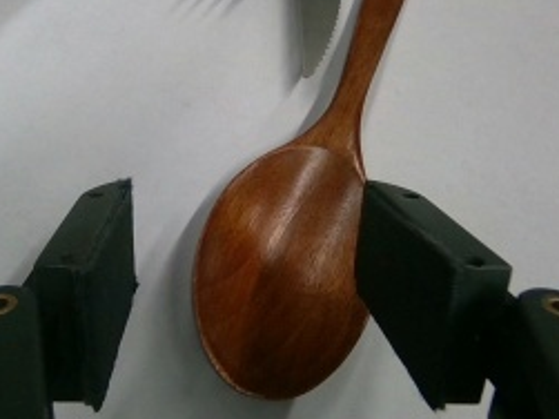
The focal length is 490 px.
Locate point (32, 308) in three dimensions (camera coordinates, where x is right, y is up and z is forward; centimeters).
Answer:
(-3.2, -1.3, 5.9)

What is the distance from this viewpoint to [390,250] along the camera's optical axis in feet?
0.283

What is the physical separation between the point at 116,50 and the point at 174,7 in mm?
27

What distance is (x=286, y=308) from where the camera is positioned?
9.3 cm

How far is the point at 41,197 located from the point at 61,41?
0.053 meters

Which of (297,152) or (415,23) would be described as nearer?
(297,152)

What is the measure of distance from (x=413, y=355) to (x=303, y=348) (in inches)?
0.80

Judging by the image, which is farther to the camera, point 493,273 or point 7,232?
point 7,232

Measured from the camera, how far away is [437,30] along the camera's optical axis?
0.182 m

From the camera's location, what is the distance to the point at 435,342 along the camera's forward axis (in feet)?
0.244

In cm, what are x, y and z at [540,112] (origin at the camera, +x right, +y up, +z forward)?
(8.6, 3.3, 17.6)

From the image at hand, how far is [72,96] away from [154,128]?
2.5cm

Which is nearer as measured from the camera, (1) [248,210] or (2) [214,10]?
(1) [248,210]

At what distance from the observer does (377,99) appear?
15.9cm

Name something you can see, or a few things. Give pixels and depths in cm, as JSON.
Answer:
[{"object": "wooden spoon", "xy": [283, 264], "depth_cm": 9.5}]

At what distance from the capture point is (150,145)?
130mm

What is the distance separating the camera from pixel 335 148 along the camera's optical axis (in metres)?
0.121

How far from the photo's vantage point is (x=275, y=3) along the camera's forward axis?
0.166 meters
